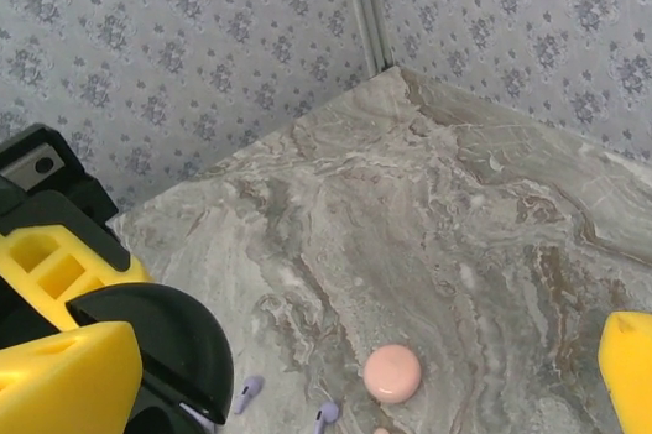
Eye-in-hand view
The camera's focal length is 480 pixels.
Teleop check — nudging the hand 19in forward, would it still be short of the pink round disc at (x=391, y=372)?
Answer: nope
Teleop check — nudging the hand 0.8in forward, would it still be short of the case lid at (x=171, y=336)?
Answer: nope
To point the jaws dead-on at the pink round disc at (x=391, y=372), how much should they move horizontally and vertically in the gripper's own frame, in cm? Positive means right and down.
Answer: [+2.3, +26.7]
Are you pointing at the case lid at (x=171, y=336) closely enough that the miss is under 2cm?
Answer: nope
